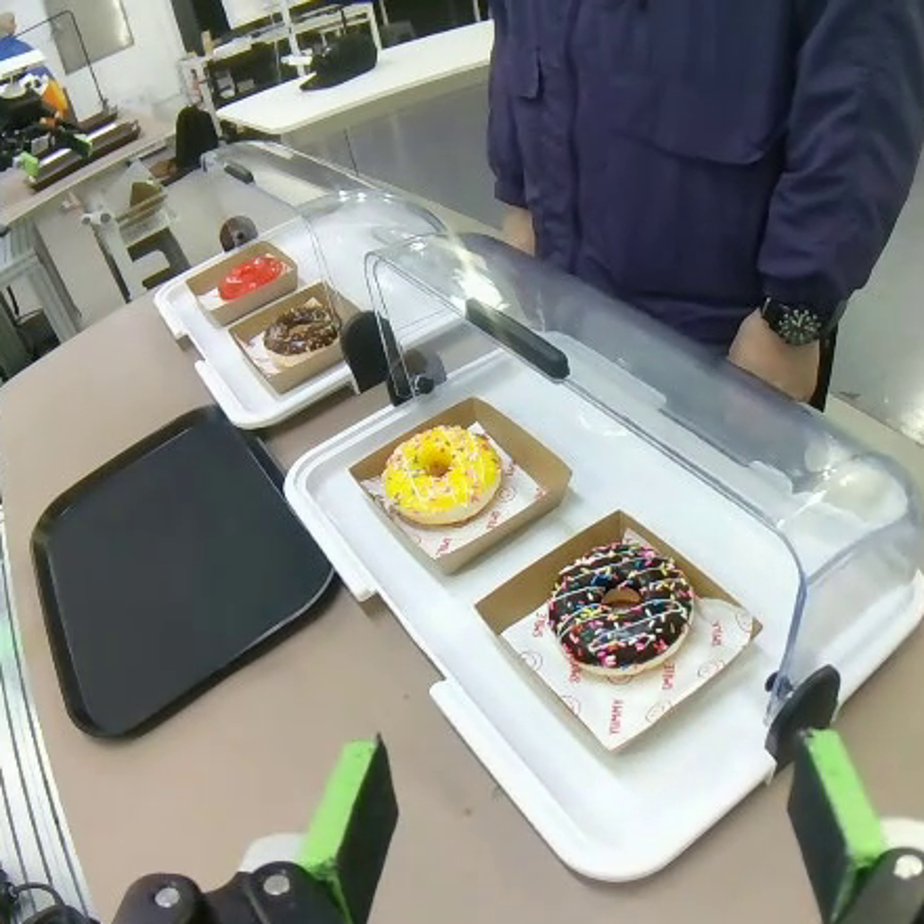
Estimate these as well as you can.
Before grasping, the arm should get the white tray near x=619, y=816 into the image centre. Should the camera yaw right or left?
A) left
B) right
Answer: B)
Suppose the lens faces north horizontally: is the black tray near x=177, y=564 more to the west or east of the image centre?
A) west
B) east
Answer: A)
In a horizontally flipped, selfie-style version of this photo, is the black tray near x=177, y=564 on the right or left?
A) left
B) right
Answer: B)
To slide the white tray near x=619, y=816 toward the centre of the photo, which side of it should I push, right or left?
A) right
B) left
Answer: A)
